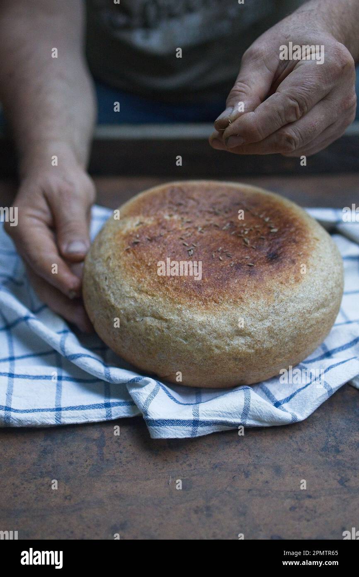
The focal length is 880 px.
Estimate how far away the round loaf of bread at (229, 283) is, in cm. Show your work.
Edges: (82, 283), (344, 283)
Actual span ~ 19.6 cm
Span in pixels = 344 - 82 = 262 px
Depth = focal length * actual span / span in pixels = 880 * 19.6 / 262 = 65.8 cm
